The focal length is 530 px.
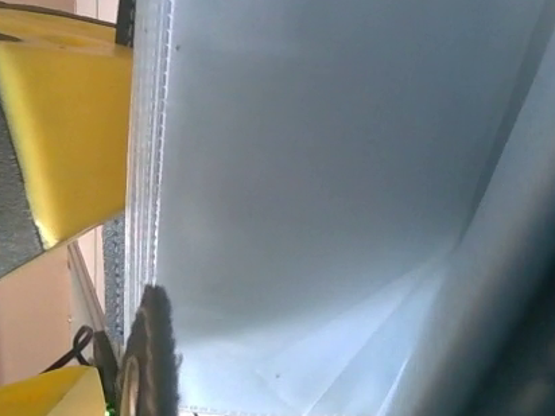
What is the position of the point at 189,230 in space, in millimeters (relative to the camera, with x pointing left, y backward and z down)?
(15, -88, 4)

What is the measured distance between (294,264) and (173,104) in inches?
1.34

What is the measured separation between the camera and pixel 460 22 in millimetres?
76

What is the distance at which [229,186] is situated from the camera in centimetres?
8.5

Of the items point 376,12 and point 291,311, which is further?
point 291,311

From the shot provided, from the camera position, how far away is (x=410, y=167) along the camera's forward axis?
8.5 centimetres

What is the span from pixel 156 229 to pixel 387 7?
0.05 meters

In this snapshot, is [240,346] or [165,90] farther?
[240,346]

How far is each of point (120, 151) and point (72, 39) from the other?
24 mm

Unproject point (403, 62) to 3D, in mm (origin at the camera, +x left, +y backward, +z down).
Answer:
(-18, -78, -21)

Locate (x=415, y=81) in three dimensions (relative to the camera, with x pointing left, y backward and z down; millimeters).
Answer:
(-20, -79, -19)

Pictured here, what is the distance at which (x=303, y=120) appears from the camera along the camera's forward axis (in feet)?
0.27

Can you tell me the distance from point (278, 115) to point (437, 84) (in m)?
0.02

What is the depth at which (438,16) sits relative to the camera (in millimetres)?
75

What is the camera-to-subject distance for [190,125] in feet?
0.27

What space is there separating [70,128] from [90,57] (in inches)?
0.48

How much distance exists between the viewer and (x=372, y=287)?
0.315 ft

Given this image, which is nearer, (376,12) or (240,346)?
(376,12)

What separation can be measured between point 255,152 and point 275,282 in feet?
0.08

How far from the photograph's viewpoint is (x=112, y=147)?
0.09m

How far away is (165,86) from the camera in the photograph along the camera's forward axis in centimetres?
7.9
